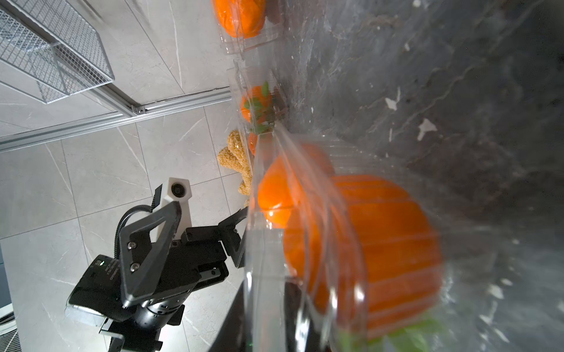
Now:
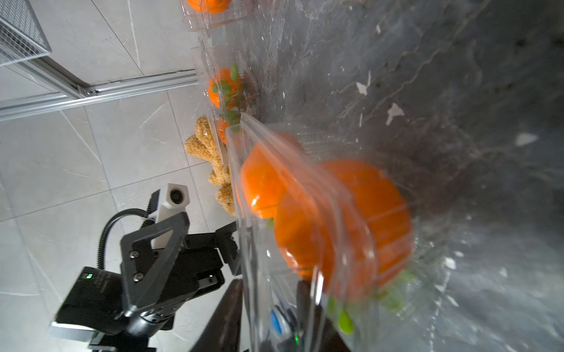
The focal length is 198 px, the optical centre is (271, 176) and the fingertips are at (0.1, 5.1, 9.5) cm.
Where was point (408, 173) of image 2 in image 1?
[441, 191]
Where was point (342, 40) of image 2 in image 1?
[370, 58]
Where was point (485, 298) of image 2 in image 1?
[540, 336]
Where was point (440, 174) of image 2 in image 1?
[480, 193]
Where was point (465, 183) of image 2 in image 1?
[509, 203]
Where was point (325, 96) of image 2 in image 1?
[354, 111]
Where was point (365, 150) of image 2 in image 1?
[395, 165]
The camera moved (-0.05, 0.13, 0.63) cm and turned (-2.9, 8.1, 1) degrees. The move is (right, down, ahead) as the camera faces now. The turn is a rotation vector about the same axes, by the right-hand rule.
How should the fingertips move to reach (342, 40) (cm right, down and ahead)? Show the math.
In image 1: (370, 58)
Lens distortion: small, but non-square pixels can throw off triangulation
Depth by eye ~ 11.6 cm
Right of the camera ~ 4.2 cm
Down from the camera ~ -7.5 cm
Offset = (right, down, depth) - fingertips = (4.2, -7.5, 11.6) - (0.1, 5.1, 9.5) = (4.1, -12.6, 2.1) cm
Between the fingers? no
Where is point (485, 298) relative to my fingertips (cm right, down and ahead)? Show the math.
In image 1: (540, 336)
Lens distortion: small
Corrected for the turn = (540, 336) rotated by (2.9, -8.1, -1) degrees = (468, 294)
Shift in x = 468 - 485 = -17 px
Pixels from centre = 468 - 271 = 197 px
Depth = (focal length * move right - pixels from centre * move ahead) / shift = (198 * (-0.05) - 197 * 0.63) / (-17) = (-9.9 - 124.11) / (-17) = -134.01 / (-17) = 7.9 cm
Right of the camera ~ 8.6 cm
Down from the camera ~ 4.5 cm
Offset = (right, down, depth) - fingertips = (8.6, 4.5, 7.9) - (0.1, 5.1, 9.5) = (8.5, -0.6, -1.6) cm
Between the fingers? no
